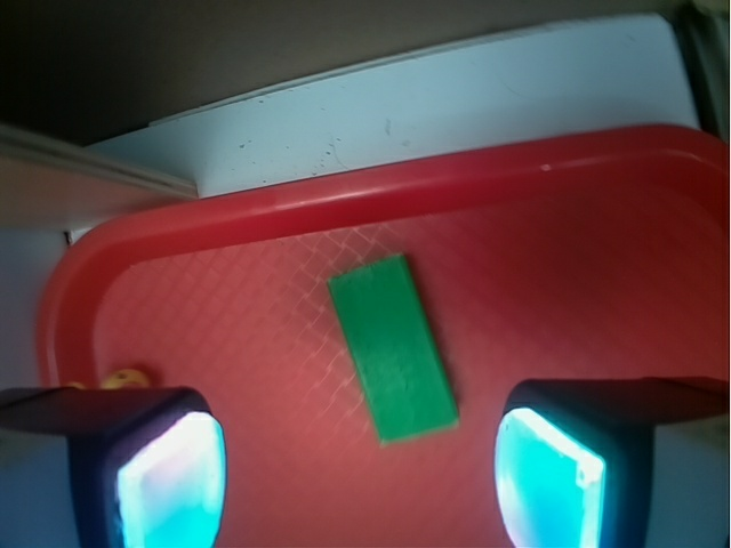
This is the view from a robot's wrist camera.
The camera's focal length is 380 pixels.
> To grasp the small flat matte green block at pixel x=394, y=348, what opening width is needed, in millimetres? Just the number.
30
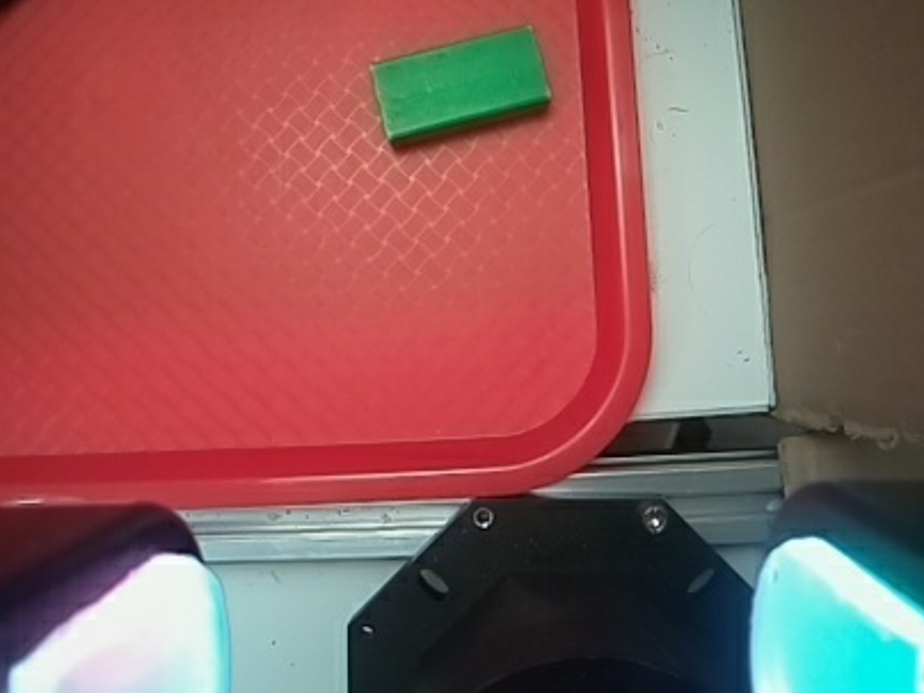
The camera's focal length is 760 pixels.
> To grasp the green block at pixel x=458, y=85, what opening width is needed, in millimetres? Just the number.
33
